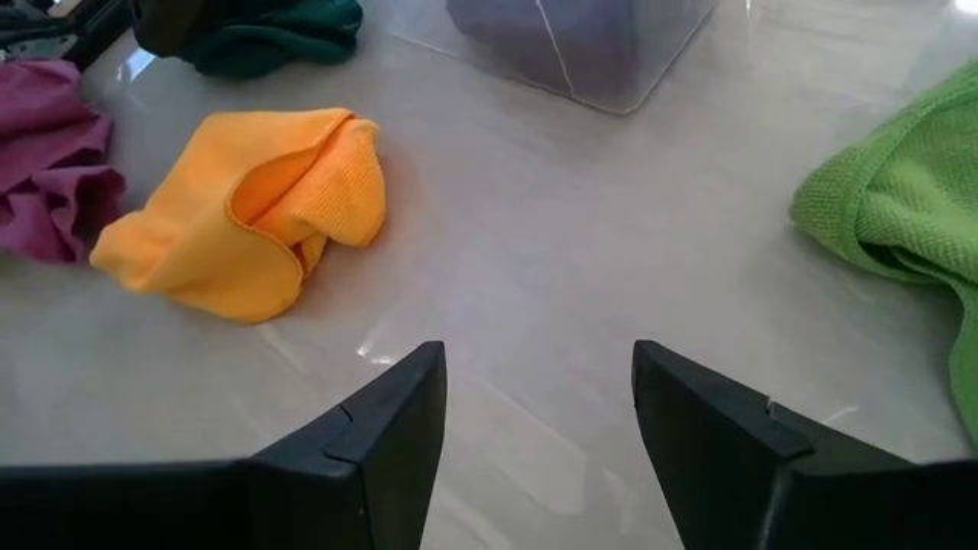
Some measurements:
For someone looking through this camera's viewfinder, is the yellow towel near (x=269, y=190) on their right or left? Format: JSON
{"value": "left"}
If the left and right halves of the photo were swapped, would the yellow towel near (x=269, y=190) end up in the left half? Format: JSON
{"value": "no"}
